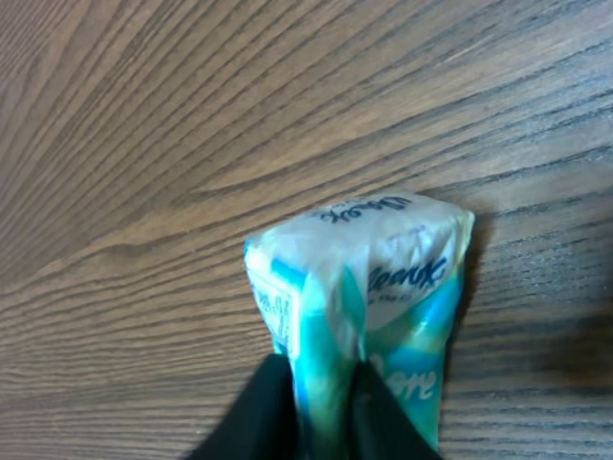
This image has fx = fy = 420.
How far would I have to move to get from the surface at column 184, row 180 to the surface at column 256, row 344 in a straight line, in cm? -> 7.4
How far would I have to move to get from the surface at column 585, row 242 to the surface at column 10, row 325 in a straight line, in cm? -> 32.9
How far would I have to move to get from the surface at column 597, row 281 to the surface at column 348, row 325 in a straight line, in cm? -> 6.4
How far is the surface at column 597, row 281 from me, looking through this camera, in cm? -> 9.5
depth of the surface at column 585, row 242
[cm] -> 9.6
For the surface at column 10, row 325 and the surface at column 348, row 325, which is farther from the camera? -> surface at column 10, row 325
